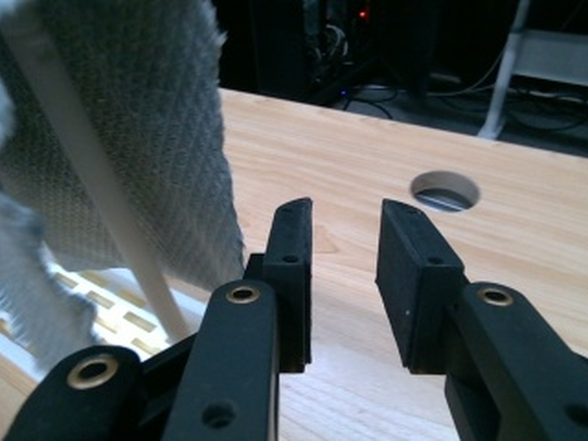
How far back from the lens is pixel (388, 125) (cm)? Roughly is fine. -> 37
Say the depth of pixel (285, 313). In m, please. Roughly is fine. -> 0.07
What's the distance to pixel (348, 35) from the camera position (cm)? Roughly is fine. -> 173
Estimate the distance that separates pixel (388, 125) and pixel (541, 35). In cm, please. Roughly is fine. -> 121
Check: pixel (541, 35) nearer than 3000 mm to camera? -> Yes
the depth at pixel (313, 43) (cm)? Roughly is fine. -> 159
